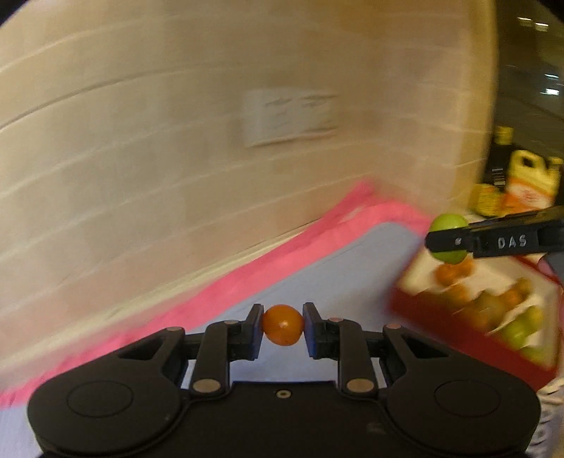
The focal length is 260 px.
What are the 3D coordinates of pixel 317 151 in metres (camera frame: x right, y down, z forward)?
(0.061, -0.170, 0.445)

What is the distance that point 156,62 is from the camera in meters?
0.225

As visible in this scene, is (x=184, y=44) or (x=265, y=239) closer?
(x=184, y=44)

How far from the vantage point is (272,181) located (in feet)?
1.371

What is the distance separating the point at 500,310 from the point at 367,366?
38.0 cm

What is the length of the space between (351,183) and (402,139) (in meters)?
0.151

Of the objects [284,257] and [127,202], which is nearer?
[127,202]

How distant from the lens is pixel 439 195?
1.506 feet

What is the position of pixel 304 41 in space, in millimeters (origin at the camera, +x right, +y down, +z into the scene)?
(33, -321, 317)

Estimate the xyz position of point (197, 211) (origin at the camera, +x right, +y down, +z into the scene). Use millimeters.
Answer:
(-122, -50, 361)

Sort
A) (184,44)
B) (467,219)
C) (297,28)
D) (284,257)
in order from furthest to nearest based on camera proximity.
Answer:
(467,219) → (284,257) → (297,28) → (184,44)

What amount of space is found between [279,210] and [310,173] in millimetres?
88

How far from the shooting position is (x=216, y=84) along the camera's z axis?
0.284 metres

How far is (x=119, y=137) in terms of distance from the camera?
24.5cm

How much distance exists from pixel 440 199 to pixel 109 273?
0.597 metres

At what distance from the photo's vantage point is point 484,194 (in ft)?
1.805

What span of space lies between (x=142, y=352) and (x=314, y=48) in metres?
0.452

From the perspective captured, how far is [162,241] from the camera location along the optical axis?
0.346m

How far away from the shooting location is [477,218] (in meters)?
0.588

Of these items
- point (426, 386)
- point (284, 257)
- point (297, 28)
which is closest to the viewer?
point (426, 386)

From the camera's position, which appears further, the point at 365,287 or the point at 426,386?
the point at 365,287

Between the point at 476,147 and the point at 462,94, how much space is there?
17.5cm

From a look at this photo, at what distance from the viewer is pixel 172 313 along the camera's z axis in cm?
37.6
